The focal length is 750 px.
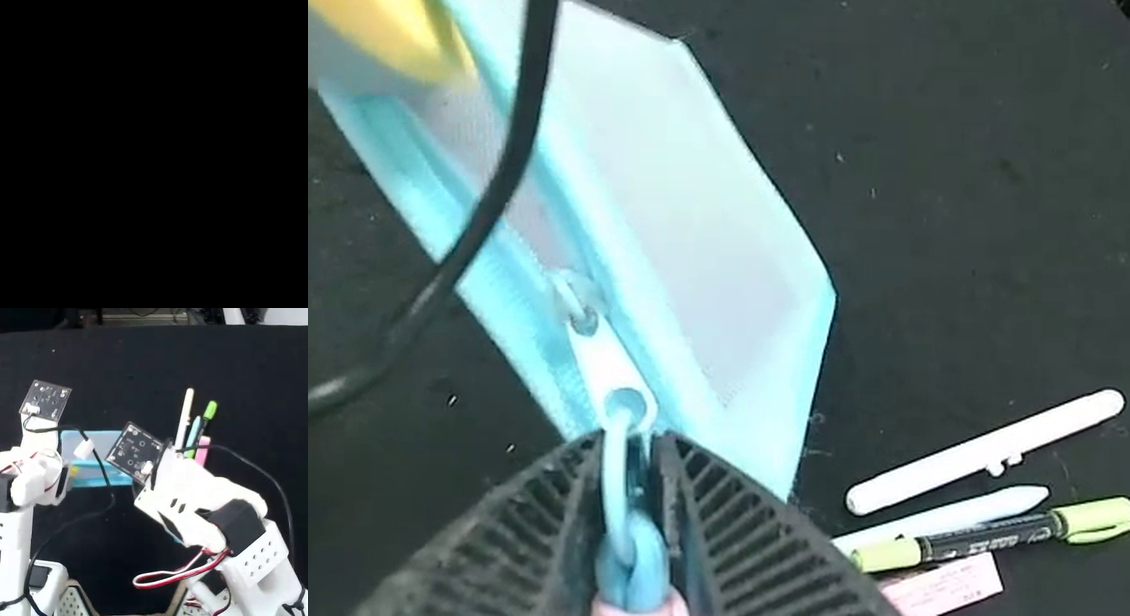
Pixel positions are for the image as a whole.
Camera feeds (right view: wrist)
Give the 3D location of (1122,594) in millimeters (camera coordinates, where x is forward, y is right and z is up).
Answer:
(319, 171, -122)

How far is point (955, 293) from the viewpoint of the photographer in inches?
13.08

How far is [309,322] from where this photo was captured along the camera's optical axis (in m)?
0.259

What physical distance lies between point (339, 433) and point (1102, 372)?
1.032 feet

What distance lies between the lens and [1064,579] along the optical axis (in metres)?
0.313

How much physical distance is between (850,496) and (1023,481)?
8.2 centimetres

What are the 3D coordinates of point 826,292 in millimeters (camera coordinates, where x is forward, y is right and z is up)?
(306, 43, 6)

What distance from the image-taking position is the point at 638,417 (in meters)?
0.134

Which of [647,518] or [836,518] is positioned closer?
[647,518]

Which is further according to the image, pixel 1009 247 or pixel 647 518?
pixel 1009 247

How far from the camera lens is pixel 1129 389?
345 millimetres

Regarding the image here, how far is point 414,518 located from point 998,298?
25.4 cm

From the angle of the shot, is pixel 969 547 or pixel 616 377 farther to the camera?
pixel 969 547

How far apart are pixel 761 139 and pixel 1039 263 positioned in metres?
0.141

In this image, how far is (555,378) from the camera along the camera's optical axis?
0.470 ft

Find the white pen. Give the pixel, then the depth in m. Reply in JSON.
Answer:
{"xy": [987, 453], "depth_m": 0.306}

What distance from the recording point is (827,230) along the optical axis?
32.3 cm

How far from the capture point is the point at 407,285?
0.270 metres
